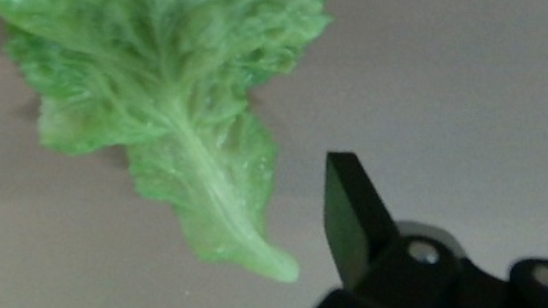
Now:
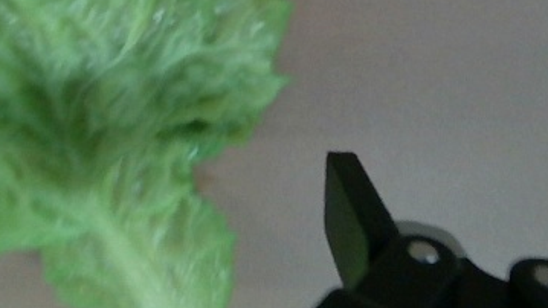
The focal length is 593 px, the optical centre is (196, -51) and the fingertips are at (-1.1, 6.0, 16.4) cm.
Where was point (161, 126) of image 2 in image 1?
[236, 50]
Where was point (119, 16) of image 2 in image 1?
out of view
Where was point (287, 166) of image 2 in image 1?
[321, 94]
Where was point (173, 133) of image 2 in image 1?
[237, 60]
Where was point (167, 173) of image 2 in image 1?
[229, 92]
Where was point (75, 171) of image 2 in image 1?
[166, 84]
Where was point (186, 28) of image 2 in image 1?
out of view
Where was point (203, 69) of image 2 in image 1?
[270, 7]
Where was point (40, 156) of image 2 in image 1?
[139, 72]
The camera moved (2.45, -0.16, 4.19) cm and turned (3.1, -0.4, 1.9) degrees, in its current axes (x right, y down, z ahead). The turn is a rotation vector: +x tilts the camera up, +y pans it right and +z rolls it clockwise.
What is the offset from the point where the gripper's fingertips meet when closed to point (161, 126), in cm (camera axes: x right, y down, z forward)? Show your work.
Same point in image 1: (236, 50)
Lens distortion: small
Without the rotation = (236, 50) rotated by (-3.1, 0.4, -1.9) degrees = (245, 82)
Parallax in x = 245 − 161 = 84 px
Pixels from centre = 245 − 196 = 49 px
Depth = (focal length × move right − pixels from centre × move ahead) ÷ parallax = (593 × 2.45 − 49 × 4.19) ÷ 84 = (1452.85 − 205.31) ÷ 84 = 1247.54 ÷ 84 = 14.9 cm
Right of the camera = (x − centre x) × depth ÷ focal length = (161 − 196) × 14.9 ÷ 593 = -0.9 cm
Down from the camera = (y − centre y) × depth ÷ focal length = (126 − (-51)) × 14.9 ÷ 593 = 4.4 cm
From the fingertips = (right, down, depth) − fingertips = (-0.9, 4.4, 14.9) − (-1.1, 6.0, 16.4) = (0.2, -1.6, -1.5) cm
Would closing now pinch that exact spot? maybe
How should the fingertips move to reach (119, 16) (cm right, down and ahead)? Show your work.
Same point in image 1: out of view, so can't triangulate
Estimated depth ≈ 14.5 cm
Right of the camera = (x − centre x) × depth ÷ focal length = (119 − 196) × 14.5 ÷ 593 = -1.9 cm
Down from the camera = (y − centre y) × depth ÷ focal length = (16 − (-51)) × 14.5 ÷ 593 = 1.6 cm
From the fingertips = (right, down, depth) − fingertips = (-1.9, 1.6, 14.5) − (-1.1, 6.0, 16.4) = (-0.8, -4.4, -1.9) cm
Would closing now pinch that exact spot? no
